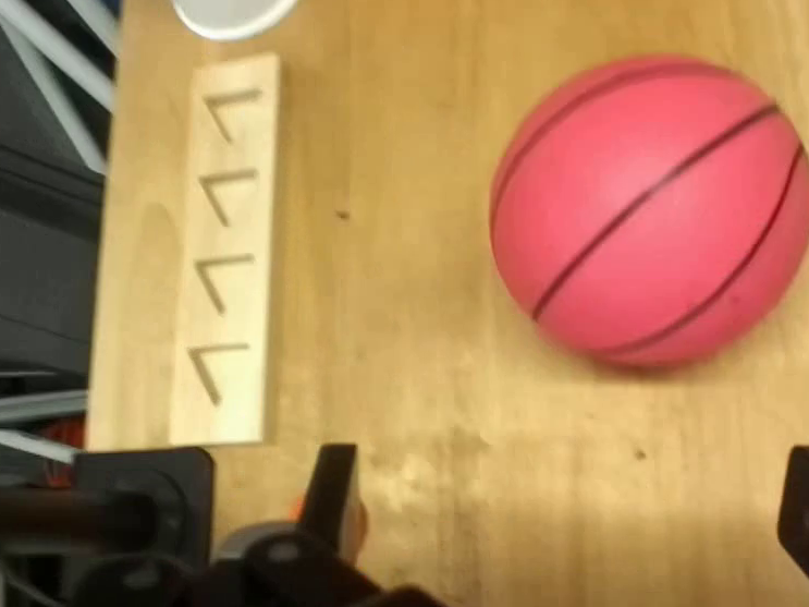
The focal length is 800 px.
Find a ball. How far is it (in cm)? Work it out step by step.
Pixel: (653, 190)
Edge pixels: (581, 351), (722, 68)
Size in the image = sqrt((722 - 581)**2 + (351 - 68)**2) = 316 px
Real size ~ 11.0 cm
Depth = focal length * real size / size in the image = 800 * 11.0 / 316 = 27.8 cm
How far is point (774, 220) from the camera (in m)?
0.272
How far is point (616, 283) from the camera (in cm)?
27.9
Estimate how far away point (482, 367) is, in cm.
38.5
